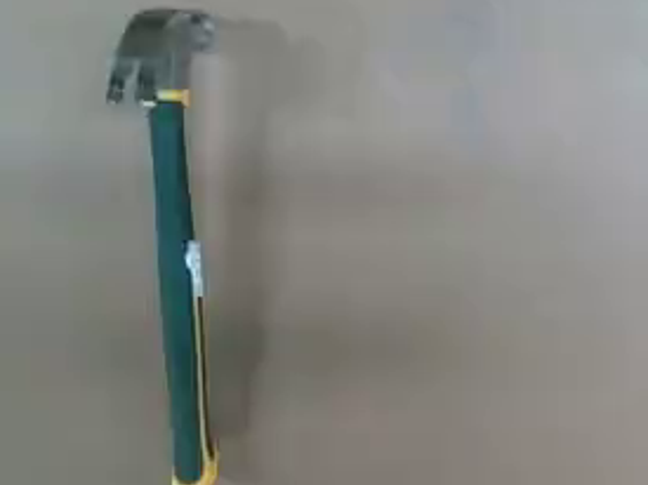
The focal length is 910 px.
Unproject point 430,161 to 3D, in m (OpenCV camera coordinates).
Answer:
(0.063, -0.047, 0.535)

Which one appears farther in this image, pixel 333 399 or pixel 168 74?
pixel 333 399

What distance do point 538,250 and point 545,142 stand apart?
0.064m

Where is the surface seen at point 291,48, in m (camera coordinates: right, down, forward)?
(-0.017, -0.111, 0.541)

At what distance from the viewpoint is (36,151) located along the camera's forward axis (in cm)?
57.8

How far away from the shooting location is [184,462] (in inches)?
21.05

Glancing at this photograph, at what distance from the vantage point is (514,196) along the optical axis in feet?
1.735

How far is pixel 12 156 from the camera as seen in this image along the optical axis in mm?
581

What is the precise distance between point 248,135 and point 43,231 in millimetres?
139

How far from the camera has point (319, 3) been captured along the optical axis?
0.534 meters

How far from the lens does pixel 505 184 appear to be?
1.736ft

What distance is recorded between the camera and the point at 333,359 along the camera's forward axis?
0.563 metres

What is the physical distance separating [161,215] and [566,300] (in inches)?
9.27

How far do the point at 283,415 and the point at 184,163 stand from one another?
0.168 meters

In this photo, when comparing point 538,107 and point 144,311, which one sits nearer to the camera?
point 538,107

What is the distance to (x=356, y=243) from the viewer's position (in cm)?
55.0

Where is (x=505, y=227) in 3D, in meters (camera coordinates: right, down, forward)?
(0.108, -0.009, 0.532)

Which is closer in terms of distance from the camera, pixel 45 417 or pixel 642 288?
pixel 642 288

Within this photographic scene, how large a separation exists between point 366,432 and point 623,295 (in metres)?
0.179

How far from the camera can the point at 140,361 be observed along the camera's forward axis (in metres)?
0.586

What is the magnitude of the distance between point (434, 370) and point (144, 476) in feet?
0.646
